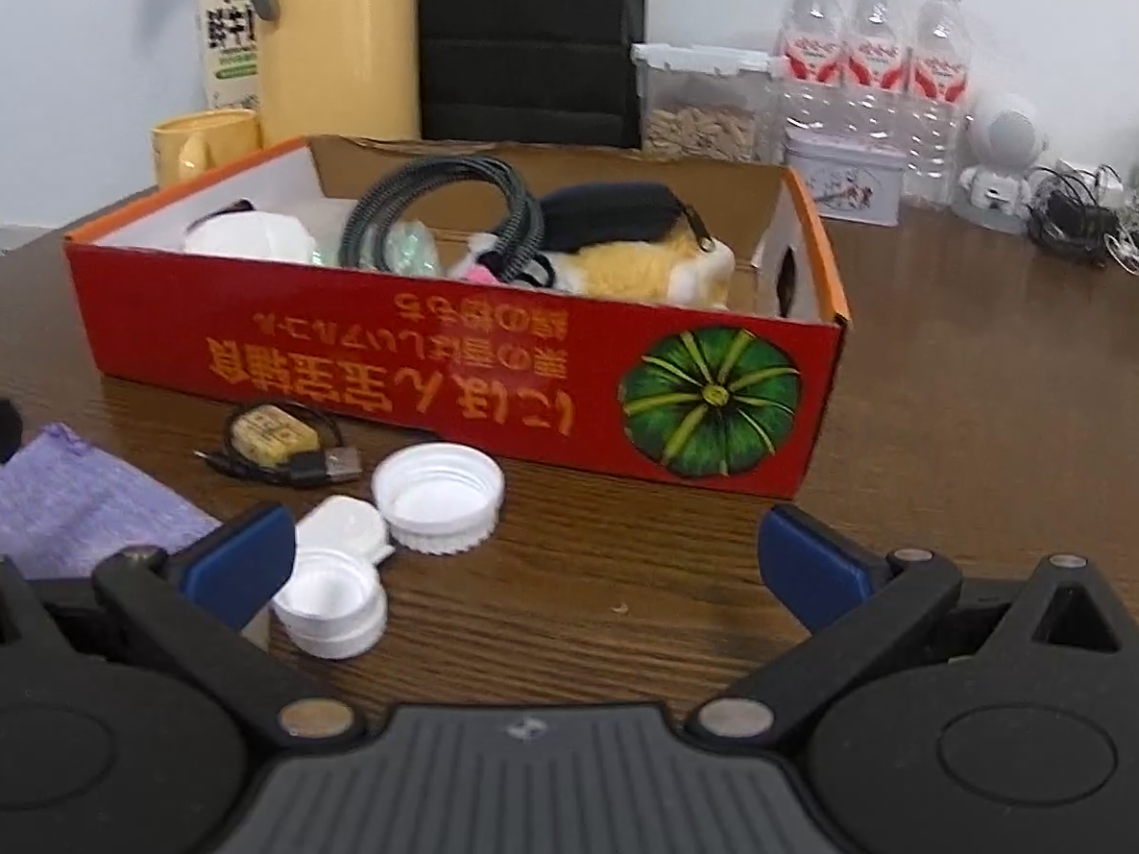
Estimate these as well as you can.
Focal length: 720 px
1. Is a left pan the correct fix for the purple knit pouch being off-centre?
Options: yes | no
yes
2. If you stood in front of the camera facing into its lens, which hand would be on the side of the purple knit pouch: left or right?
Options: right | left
right
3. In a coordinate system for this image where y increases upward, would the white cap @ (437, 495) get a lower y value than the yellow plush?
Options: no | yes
yes
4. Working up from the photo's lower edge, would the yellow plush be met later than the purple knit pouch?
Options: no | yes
yes
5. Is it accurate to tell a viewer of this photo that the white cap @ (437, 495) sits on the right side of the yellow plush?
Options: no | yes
no
